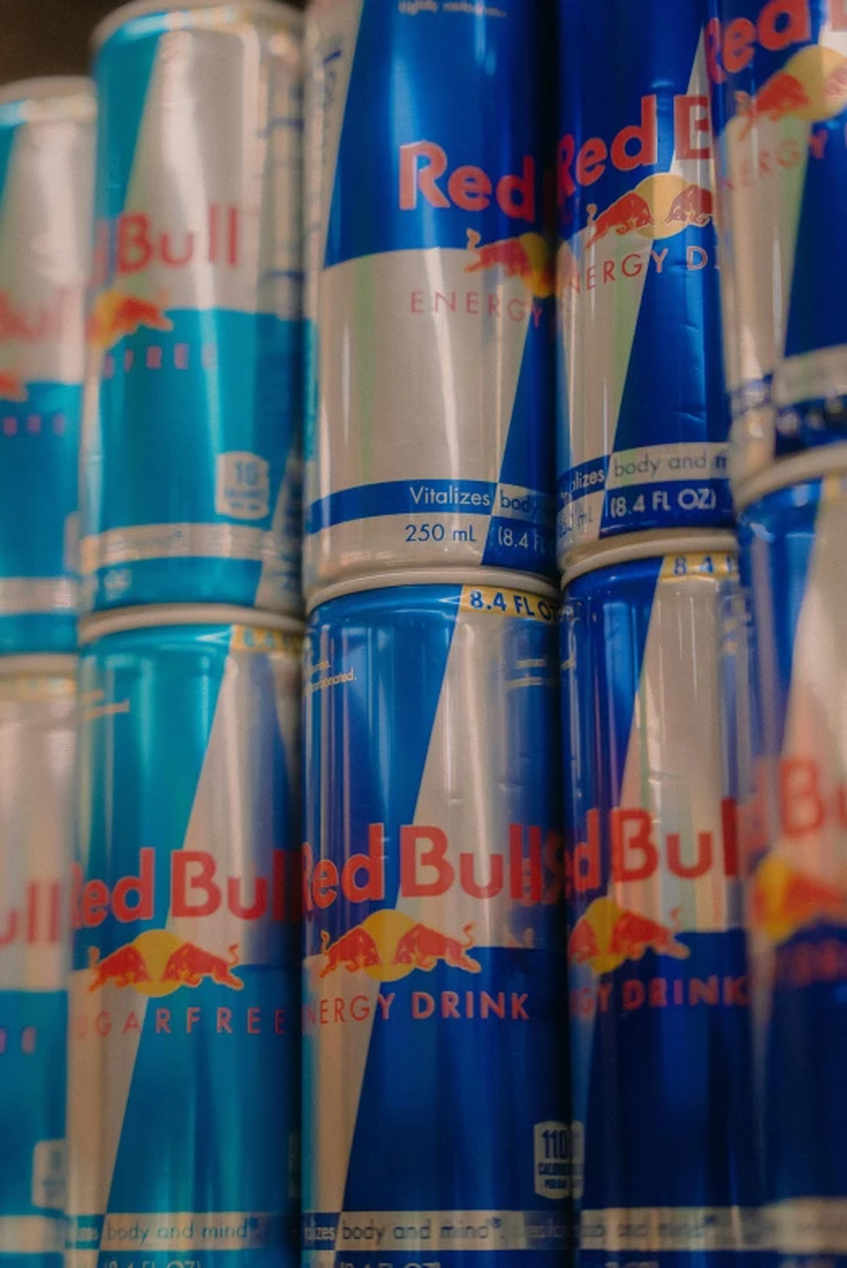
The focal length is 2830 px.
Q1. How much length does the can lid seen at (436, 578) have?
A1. 5.1 cm

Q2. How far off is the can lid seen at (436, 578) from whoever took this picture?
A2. 59.0 cm

